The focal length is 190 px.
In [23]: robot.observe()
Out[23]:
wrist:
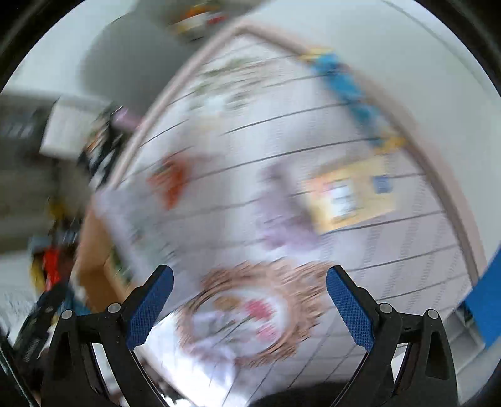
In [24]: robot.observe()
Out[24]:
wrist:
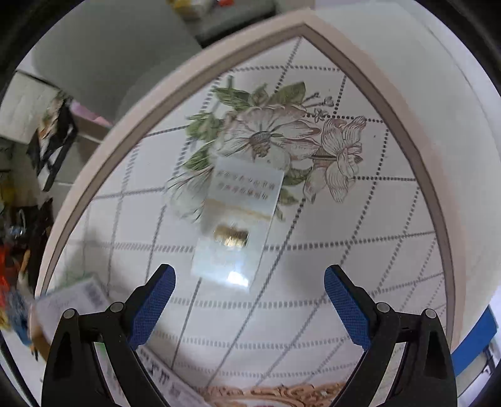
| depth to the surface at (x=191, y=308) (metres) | 0.178 |
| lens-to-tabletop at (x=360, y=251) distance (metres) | 0.156 |
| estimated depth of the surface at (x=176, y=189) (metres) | 0.168 |
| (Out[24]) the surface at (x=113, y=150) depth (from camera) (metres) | 0.172 |
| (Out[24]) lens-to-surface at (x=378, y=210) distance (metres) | 0.151 |
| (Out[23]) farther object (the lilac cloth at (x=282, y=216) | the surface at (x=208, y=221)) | surface at (x=208, y=221) |
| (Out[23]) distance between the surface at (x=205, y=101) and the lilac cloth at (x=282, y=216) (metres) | 0.235 |
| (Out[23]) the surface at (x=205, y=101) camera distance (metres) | 0.291 |
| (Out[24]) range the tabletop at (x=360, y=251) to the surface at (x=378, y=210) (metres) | 0.042 |
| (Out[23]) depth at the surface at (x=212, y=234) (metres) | 0.302 |
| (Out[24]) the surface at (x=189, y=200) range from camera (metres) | 0.168 |
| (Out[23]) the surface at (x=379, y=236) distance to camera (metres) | 0.214 |
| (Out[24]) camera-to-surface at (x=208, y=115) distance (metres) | 0.160 |
